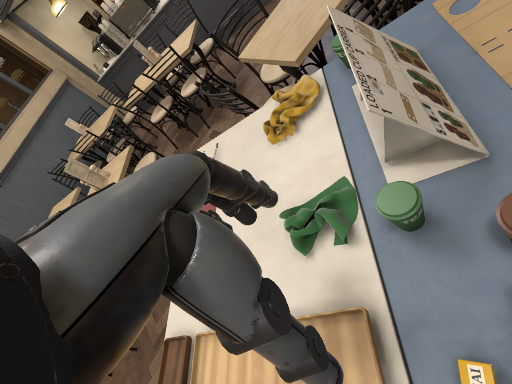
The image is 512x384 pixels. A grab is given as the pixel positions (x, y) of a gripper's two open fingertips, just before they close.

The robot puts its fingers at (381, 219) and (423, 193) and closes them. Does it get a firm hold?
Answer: Yes

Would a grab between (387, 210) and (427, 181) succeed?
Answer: No

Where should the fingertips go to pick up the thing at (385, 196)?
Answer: [[381, 219], [422, 191]]

